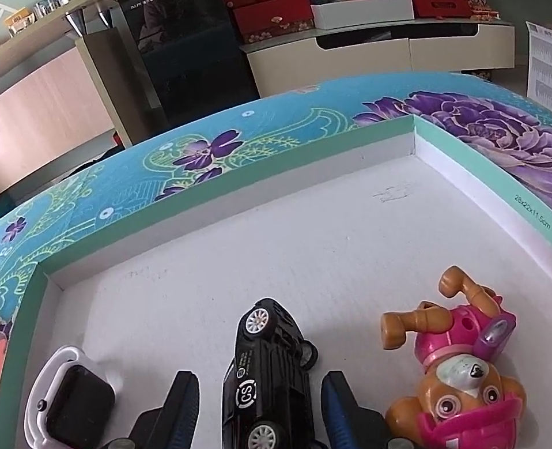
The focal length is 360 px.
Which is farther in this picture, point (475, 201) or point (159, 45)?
point (159, 45)

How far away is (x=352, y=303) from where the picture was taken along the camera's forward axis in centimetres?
15.7

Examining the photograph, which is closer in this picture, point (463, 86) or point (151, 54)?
point (463, 86)

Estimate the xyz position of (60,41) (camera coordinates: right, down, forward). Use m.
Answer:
(-0.911, -0.867, 1.203)

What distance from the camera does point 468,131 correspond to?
0.836ft

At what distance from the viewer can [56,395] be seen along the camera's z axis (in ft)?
0.38

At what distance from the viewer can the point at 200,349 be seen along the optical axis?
0.16 m

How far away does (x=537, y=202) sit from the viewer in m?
0.14

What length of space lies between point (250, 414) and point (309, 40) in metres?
1.31

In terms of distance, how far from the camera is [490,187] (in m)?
0.17

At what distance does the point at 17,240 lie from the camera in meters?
0.31

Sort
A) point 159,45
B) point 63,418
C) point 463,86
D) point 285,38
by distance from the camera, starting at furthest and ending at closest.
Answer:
point 285,38 → point 159,45 → point 463,86 → point 63,418

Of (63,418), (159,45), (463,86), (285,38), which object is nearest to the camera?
(63,418)

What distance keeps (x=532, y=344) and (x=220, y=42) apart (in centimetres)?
122.0

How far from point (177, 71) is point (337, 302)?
1174mm

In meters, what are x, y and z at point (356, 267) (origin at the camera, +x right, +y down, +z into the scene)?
(0.041, 0.021, 0.173)

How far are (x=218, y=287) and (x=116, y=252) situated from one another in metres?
0.09

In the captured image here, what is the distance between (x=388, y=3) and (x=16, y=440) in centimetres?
158.6

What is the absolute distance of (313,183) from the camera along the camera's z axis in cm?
23.7

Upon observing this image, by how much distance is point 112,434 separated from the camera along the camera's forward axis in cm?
12.9

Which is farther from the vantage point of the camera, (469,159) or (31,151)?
(31,151)

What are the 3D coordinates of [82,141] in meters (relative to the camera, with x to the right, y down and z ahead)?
(-0.800, -0.384, 1.312)

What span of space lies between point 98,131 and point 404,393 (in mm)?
1503
